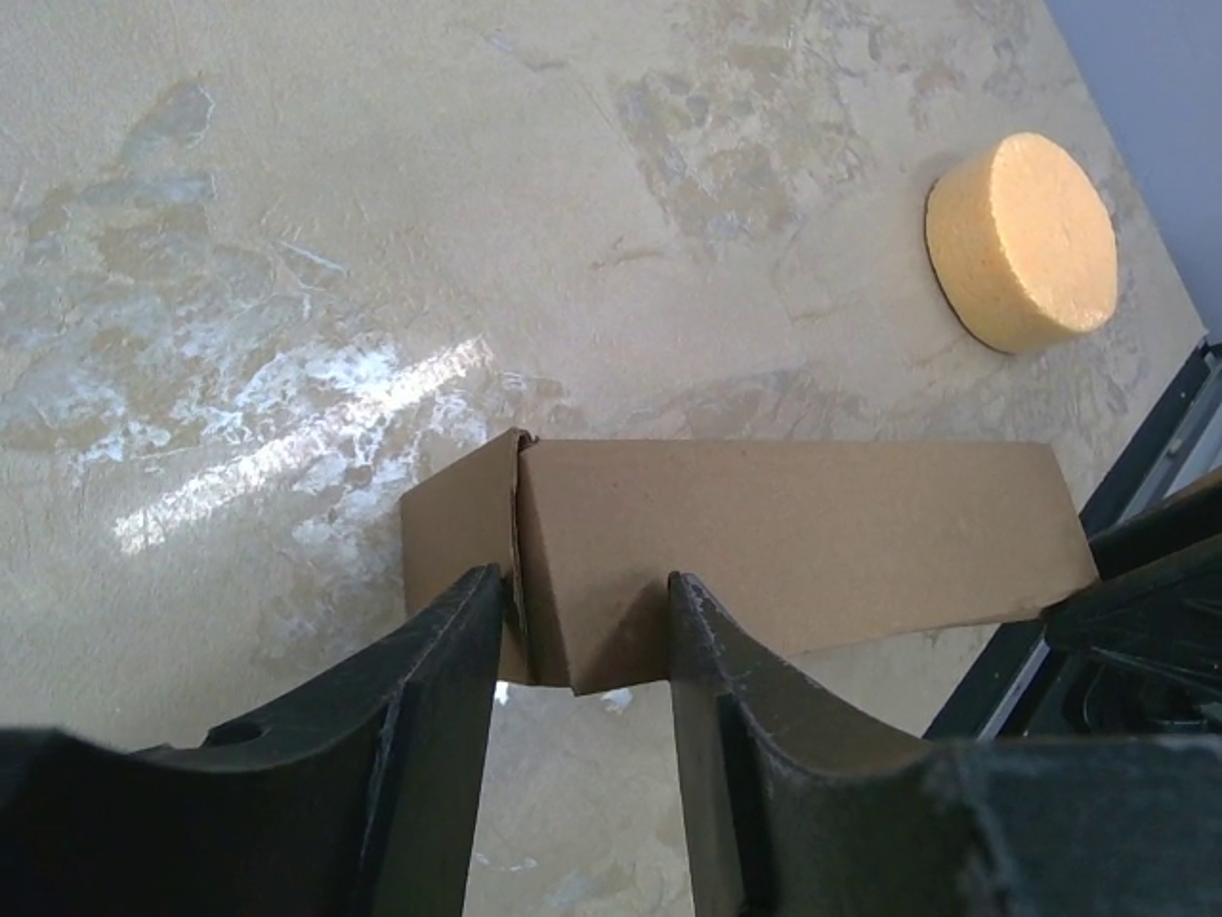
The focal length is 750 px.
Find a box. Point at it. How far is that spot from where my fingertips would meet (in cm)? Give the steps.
Where the fingertips would meet: at (582, 587), depth ≈ 14.8 cm
Box: at (829, 543), depth ≈ 17.6 cm
Forward = object depth - fingertip depth = 17.6 - 14.8 = 2.8 cm
Right of the fingertips ≈ 5.7 cm
Down from the fingertips ≈ -0.6 cm
Straight-line distance = √(forward² + right² + down²) = √(2.8² + 5.7² + (-0.6)²) = 6.4 cm
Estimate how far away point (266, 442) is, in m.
0.209
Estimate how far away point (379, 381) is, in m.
0.228
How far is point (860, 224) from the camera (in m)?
0.355
